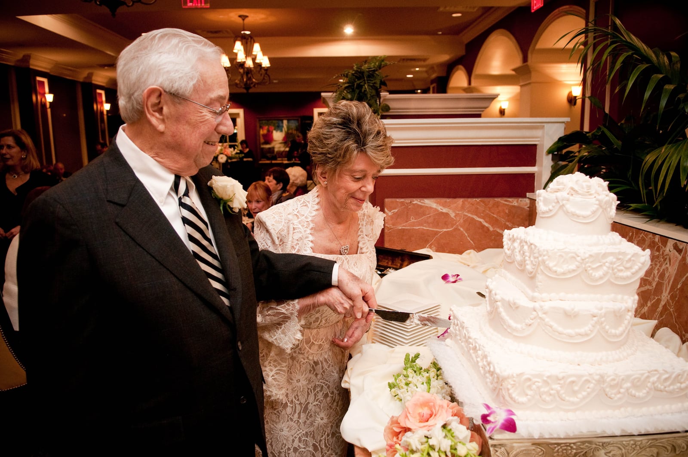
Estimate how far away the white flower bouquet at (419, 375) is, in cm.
141.1
